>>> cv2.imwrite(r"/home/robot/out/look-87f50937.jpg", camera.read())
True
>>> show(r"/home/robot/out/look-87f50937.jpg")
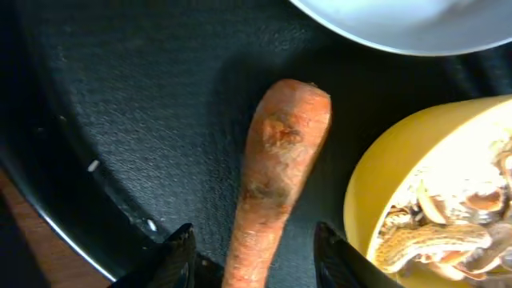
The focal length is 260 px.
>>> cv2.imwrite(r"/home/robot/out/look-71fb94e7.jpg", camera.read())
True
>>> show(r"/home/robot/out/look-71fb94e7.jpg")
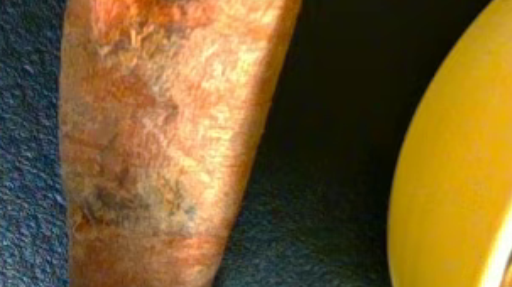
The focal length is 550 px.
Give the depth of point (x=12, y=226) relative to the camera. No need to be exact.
Somewhere near 4 inches.

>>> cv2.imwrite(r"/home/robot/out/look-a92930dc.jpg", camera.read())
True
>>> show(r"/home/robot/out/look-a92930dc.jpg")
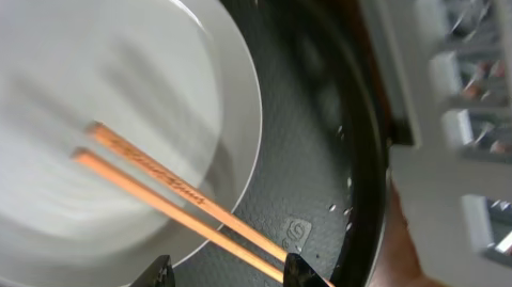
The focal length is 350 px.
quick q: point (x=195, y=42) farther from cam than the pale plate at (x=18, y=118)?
Yep.

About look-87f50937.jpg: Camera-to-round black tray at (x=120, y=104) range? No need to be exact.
Roughly 4 inches from the viewpoint.

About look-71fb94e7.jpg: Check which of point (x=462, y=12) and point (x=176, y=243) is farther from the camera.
Point (x=462, y=12) is the farther one.

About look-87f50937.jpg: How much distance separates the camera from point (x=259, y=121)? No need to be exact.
Point (x=259, y=121) sits about 4 inches away.

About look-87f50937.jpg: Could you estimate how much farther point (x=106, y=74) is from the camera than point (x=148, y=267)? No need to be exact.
2 inches more distance.

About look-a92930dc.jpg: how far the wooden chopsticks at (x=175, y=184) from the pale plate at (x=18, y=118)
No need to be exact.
Just about 4 inches.

